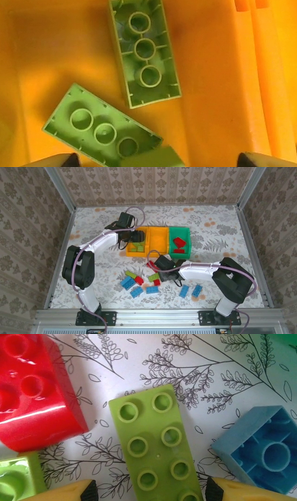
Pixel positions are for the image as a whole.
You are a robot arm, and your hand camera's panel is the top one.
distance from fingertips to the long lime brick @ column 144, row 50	8.5 cm
